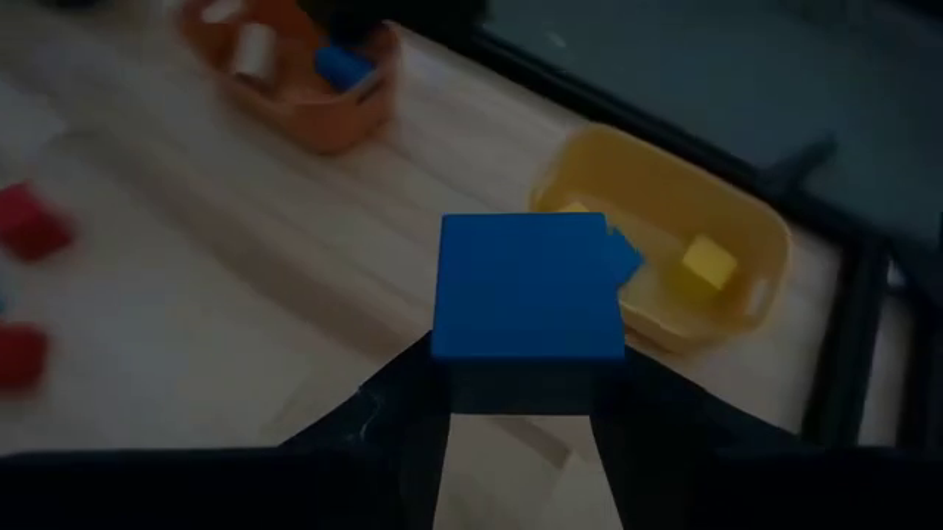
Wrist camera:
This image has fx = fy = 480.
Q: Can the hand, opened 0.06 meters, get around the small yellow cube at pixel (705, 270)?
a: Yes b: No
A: a
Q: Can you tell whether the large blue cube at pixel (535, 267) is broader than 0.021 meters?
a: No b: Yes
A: b
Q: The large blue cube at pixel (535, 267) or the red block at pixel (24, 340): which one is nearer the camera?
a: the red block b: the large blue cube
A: b
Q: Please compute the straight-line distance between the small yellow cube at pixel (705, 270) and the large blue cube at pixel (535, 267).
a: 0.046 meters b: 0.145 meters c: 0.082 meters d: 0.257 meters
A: d
